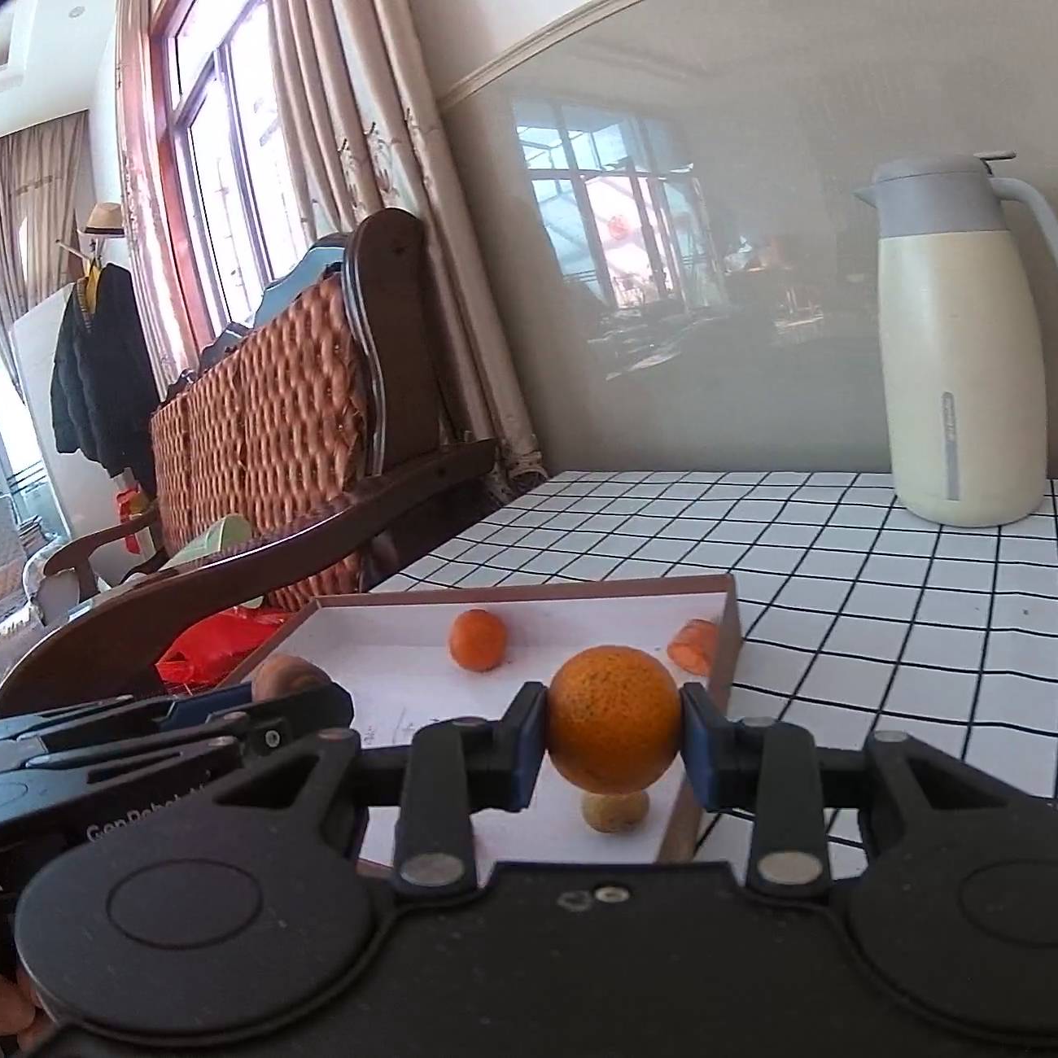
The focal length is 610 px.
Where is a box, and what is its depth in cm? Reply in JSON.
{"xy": [377, 644], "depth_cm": 44.5}
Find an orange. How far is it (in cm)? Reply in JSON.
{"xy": [612, 699], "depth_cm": 12.4}
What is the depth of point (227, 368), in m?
1.001
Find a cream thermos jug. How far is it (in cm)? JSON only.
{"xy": [960, 325], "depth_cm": 34.3}
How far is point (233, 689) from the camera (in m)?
0.185
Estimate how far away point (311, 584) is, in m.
0.828
